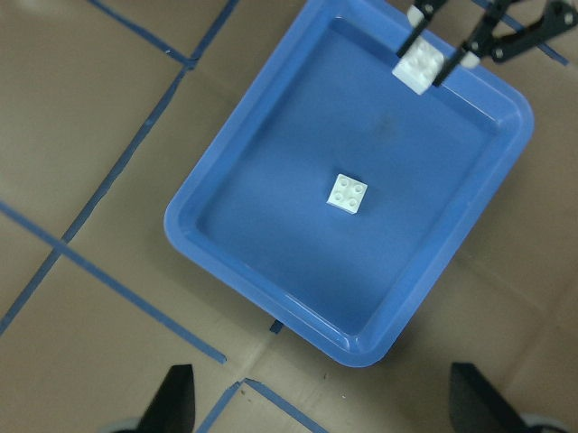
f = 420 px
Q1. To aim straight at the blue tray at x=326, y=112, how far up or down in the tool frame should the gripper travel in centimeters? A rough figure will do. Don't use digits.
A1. fourteen centimetres up

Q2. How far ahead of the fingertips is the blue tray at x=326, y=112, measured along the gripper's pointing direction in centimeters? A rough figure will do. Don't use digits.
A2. thirty-one centimetres

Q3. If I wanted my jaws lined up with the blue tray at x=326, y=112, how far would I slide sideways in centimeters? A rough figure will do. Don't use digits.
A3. two centimetres to the right

